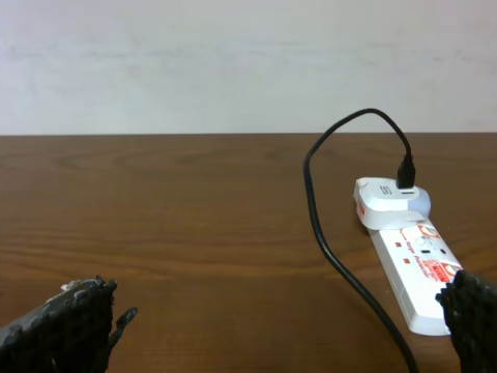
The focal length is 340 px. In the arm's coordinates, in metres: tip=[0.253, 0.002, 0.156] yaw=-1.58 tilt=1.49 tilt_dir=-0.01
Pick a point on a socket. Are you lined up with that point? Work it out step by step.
Socket: pixel (414, 271)
Going straight down, the gripper lands: below the image
Gap right in the image ≈ 0.124 m
Gap up in the image ≈ 0.155 m
Image right, in the arm's axes = (cos(yaw), sin(yaw)) = (cos(-1.58), sin(-1.58)) = (-0.009, -1.000)
Image up, in the arm's axes = (-sin(yaw), cos(yaw)) = (1.000, -0.009)
Move = gap right × image right + gap up × image up = 0.124 × (-0.009, -1.000) + 0.155 × (1.000, -0.009) = (0.154, -0.125) m
Goal = tip + move = (0.253, 0.002) + (0.154, -0.125) = (0.407, -0.123) m
Distance to move = √(0.154² + (-0.125)²) = 0.198 m
Lined up (within 0.02 m)? 0.198 ≥ 0.02, so no
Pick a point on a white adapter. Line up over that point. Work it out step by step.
White adapter: pixel (389, 199)
Going straight down, the gripper lands: below the image
Gap right in the image ≈ 0.116 m
Gap up in the image ≈ 0.221 m
Image right, in the arm's axes = (cos(yaw), sin(yaw)) = (cos(-1.58), sin(-1.58)) = (-0.009, -1.000)
Image up, in the arm's axes = (-sin(yaw), cos(yaw)) = (1.000, -0.009)
Move = gap right × image right + gap up × image up = 0.116 × (-0.009, -1.000) + 0.221 × (1.000, -0.009) = (0.220, -0.118) m
Goal = tip + move = (0.253, 0.002) + (0.220, -0.118) = (0.473, -0.116) m
Distance to move = √(0.220² + (-0.118)²) = 0.250 m
Lined up already (within 0.02 m)? 0.250 ≥ 0.02, so no
